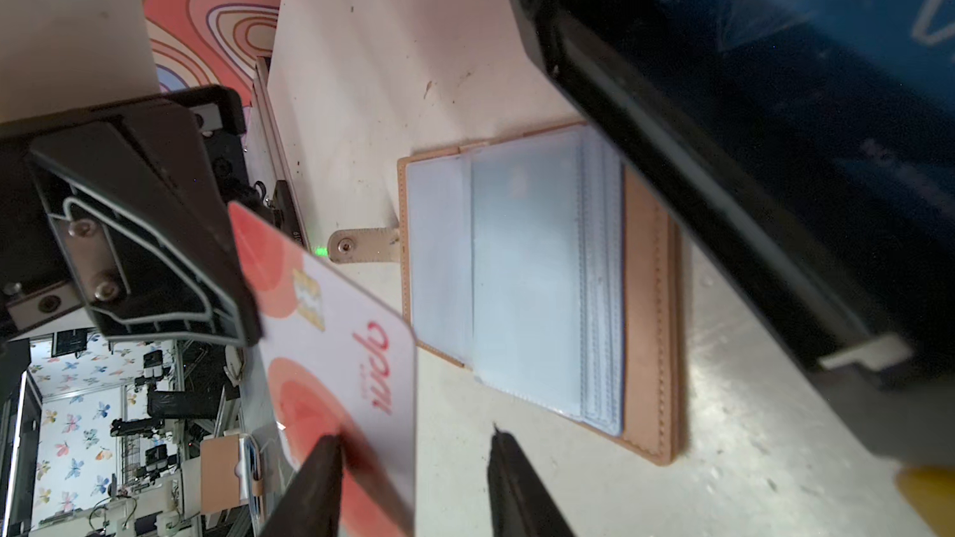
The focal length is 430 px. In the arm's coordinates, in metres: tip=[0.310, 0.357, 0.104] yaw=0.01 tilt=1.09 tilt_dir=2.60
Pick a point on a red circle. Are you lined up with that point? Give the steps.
Red circle: pixel (309, 406)
Going straight down, the gripper lands at: (411, 457)
Gap right in the image ≈ -0.016 m
Gap up in the image ≈ 0.008 m
Image right, in the arm's axes = (cos(yaw), sin(yaw)) = (cos(0.01), sin(0.01)) = (1.000, 0.010)
Image up, in the arm's axes = (-sin(yaw), cos(yaw)) = (-0.010, 1.000)
Move = gap right × image right + gap up × image up = -0.016 × (1.000, 0.010) + 0.008 × (-0.010, 1.000) = (-0.016, 0.008) m
Goal = tip + move = (0.310, 0.357) + (-0.016, 0.008) = (0.294, 0.365) m
Length of the move = √((-0.016)² + 0.008²) = 0.018 m
Lined up (within 0.02 m)? 0.018 < 0.02, so yes
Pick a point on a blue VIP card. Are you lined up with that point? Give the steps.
Blue VIP card: pixel (885, 30)
Going straight down, the gripper lands at: (411, 457)
Gap right in the image ≈ 0.061 m
Gap up in the image ≈ 0.082 m
Image right, in the arm's axes = (cos(yaw), sin(yaw)) = (cos(0.01), sin(0.01)) = (1.000, 0.010)
Image up, in the arm's axes = (-sin(yaw), cos(yaw)) = (-0.010, 1.000)
Move = gap right × image right + gap up × image up = 0.061 × (1.000, 0.010) + 0.082 × (-0.010, 1.000) = (0.060, 0.083) m
Goal = tip + move = (0.310, 0.357) + (0.060, 0.083) = (0.370, 0.440) m
Length of the move = √(0.060² + 0.083²) = 0.102 m
Lined up (within 0.02 m)? 0.102 ≥ 0.02, so no
